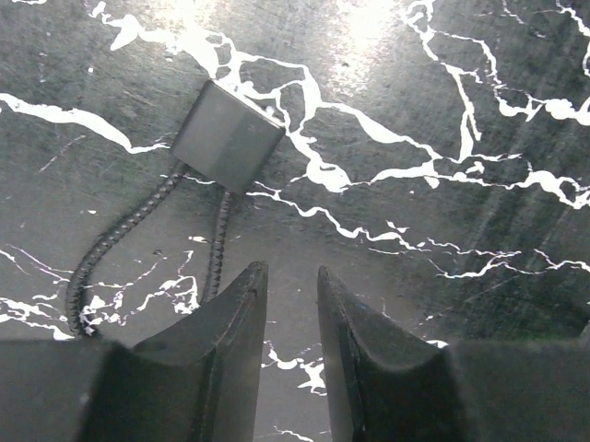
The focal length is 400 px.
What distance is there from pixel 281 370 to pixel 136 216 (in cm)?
11.1

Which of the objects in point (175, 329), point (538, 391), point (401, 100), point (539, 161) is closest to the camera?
point (538, 391)

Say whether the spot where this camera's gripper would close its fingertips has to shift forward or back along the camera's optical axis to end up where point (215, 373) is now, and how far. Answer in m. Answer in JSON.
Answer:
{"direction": "back", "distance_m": 0.089}

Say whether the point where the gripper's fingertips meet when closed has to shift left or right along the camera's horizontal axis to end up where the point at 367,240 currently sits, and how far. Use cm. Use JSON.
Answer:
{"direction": "right", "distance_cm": 3.6}

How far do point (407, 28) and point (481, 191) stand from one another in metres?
0.083

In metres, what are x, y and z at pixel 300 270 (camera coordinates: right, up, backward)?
(0.003, -0.024, -0.190)

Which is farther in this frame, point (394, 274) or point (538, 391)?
point (394, 274)

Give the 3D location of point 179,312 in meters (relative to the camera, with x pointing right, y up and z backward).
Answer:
(-0.055, -0.044, -0.189)

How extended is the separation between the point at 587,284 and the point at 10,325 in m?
0.298

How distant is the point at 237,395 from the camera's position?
81 mm

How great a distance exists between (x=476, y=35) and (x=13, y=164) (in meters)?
0.191

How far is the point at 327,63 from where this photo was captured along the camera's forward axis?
15.7 cm

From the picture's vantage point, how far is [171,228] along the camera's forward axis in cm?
17.2

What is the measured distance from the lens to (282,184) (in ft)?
0.568

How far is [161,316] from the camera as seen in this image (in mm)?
188

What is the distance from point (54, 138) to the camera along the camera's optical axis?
0.152 m

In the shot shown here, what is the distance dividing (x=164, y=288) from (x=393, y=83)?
13.5 cm

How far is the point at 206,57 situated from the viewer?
0.150m

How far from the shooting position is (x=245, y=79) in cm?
15.5

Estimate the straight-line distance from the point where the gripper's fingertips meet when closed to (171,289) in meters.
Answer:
0.066

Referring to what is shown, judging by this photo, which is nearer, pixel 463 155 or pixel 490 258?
pixel 463 155

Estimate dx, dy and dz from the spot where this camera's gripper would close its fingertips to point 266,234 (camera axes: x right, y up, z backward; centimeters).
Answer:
(-1.1, 1.3, -3.1)

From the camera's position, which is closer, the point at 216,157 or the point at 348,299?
the point at 348,299

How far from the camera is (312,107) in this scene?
0.534 feet

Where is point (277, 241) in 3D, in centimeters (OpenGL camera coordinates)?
(-0.8, -1.0, -18.3)

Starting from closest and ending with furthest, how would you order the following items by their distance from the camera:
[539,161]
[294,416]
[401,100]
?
[401,100] → [539,161] → [294,416]

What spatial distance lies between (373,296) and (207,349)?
143 mm
